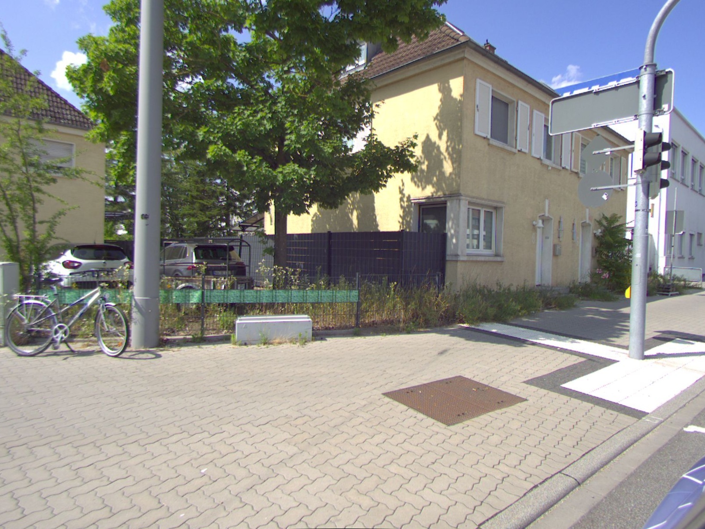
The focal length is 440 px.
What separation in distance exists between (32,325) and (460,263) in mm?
8456

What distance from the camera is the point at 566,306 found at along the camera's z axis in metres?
11.3

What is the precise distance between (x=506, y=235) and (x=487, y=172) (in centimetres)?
190

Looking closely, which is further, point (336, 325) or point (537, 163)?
point (537, 163)

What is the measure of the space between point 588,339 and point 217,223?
104 feet

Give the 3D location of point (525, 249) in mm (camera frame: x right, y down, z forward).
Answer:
(5020, -433, 12814)

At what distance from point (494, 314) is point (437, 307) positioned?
5.32 feet

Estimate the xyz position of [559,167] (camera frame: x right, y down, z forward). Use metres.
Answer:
(6.70, -3.01, 14.22)

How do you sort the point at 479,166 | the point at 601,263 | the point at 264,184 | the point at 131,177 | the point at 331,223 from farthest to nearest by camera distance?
the point at 131,177
the point at 601,263
the point at 331,223
the point at 479,166
the point at 264,184

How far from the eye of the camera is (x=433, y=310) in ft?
26.4

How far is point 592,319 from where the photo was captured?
31.6 ft

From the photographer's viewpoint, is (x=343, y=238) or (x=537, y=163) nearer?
(x=343, y=238)

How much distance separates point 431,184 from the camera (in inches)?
437

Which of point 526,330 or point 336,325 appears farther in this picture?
point 526,330

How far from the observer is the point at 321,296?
284 inches

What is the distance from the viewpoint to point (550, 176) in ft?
44.6

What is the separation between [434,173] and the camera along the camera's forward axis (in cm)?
1104

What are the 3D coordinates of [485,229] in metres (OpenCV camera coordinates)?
(3.55, -0.89, 11.75)

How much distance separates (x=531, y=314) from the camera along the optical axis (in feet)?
32.1

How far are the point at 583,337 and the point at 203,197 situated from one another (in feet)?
107

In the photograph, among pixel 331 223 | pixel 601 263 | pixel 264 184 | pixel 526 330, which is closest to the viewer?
pixel 526 330

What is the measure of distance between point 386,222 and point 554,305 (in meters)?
4.83

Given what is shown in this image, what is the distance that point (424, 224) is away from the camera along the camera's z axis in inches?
459
